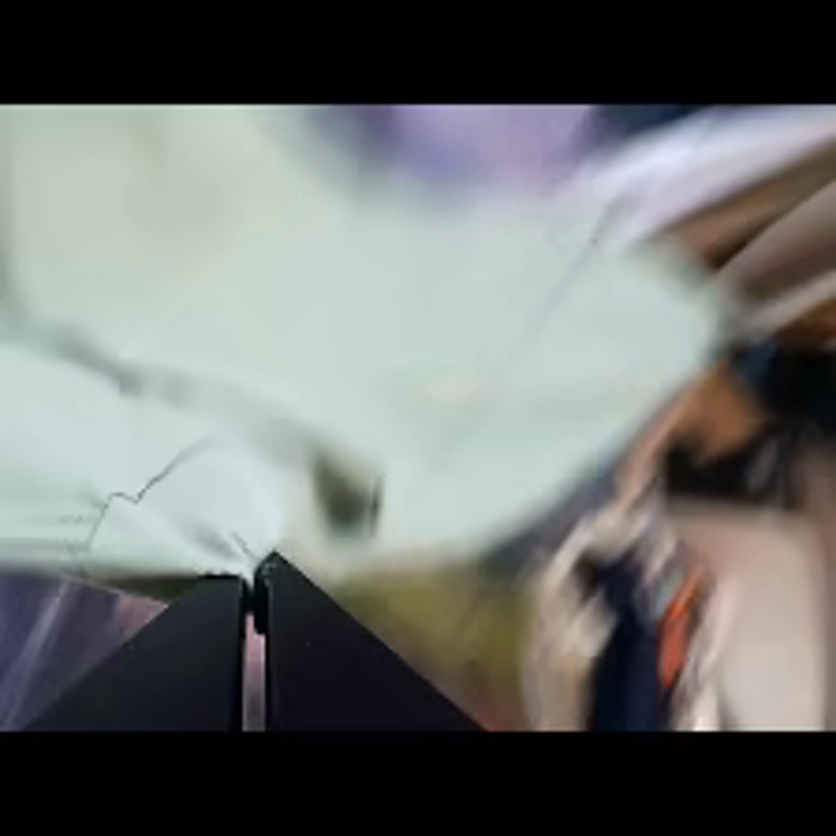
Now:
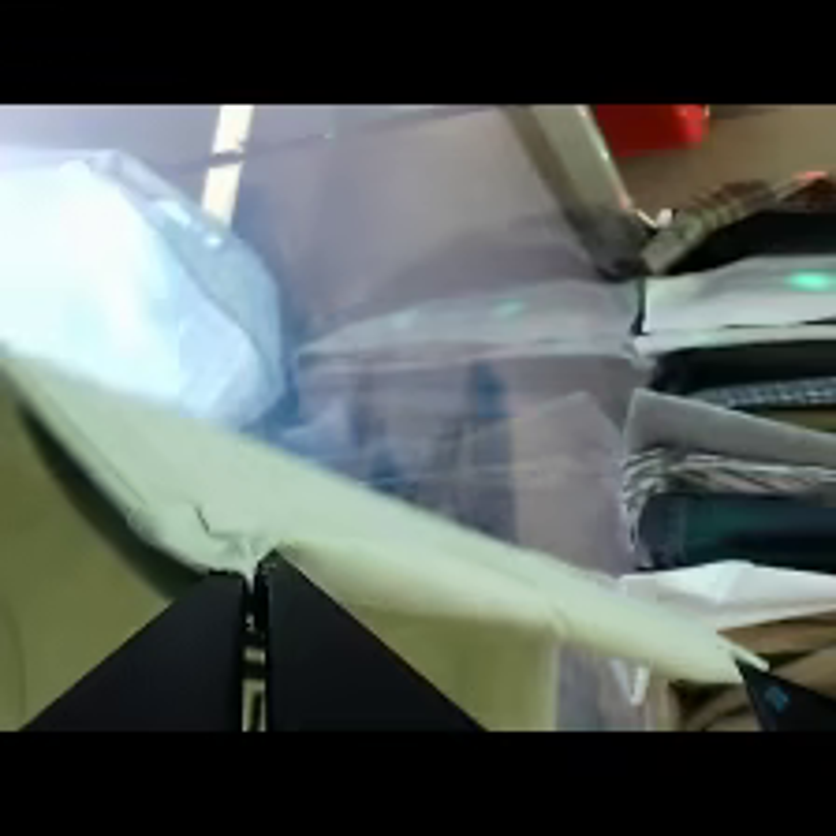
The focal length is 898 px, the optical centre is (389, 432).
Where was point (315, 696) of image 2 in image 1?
on the gripper
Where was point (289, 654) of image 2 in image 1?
on the gripper
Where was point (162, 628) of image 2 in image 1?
on the gripper
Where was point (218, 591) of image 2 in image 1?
on the gripper
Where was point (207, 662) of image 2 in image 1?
on the gripper
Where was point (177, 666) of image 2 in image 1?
on the gripper
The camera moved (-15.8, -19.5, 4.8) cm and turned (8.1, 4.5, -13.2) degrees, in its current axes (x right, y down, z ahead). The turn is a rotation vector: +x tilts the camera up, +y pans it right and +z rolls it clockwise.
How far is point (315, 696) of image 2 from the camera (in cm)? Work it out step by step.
Match in image 1: it moves with the camera, so can't triangulate
Estimated depth ≈ 10.6 cm
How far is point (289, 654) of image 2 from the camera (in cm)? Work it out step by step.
Match in image 1: it moves with the camera, so can't triangulate
Estimated depth ≈ 11.8 cm
